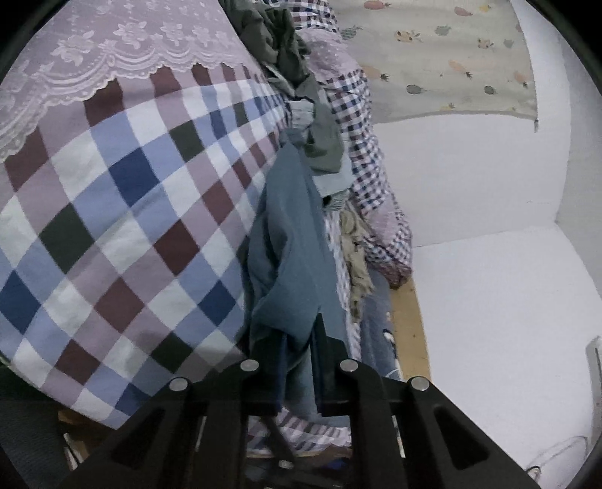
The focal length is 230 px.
[request] How far back is point column 389, row 168 relative to point column 316, row 75, as seen by the camera? Answer in cm. A rough figure will do. Tell me briefly.
[reply] Just about 73 cm.
[request] Looking at this photo, what's the depth of the checked bed cover at pixel column 124, row 211? Answer in cm. A rough figure will do. Tell me briefly.
[reply] Estimated at 9 cm.
[request] Next: point column 383, row 134 or point column 144, row 365, which is closer to the camera? Tell me briefly.
[reply] Point column 144, row 365 is closer to the camera.
